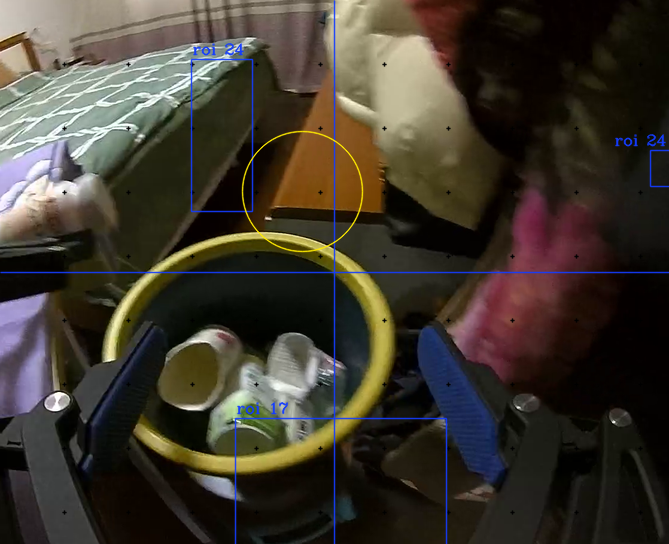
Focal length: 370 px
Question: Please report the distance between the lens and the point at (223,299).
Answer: Looks like 38.6 cm.

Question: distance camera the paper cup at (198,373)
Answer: Looks like 31.9 cm.

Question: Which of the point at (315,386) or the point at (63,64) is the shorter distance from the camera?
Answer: The point at (315,386) is nearer.

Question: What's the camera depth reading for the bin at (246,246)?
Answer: Close to 36.4 cm.

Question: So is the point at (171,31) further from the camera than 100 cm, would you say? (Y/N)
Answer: Y

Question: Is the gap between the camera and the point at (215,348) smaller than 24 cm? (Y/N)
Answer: N

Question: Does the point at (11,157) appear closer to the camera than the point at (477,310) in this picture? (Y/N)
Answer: N

